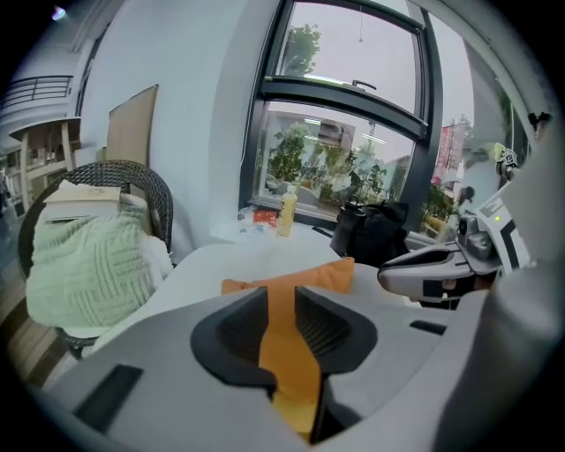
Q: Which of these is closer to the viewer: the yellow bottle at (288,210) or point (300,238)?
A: The yellow bottle at (288,210)
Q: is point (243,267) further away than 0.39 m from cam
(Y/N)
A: N
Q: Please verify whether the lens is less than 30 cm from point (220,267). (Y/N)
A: Y
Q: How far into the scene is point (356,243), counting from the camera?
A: 41.7 cm
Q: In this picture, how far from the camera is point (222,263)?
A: 22.4 cm
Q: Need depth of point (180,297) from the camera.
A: 16.6 cm
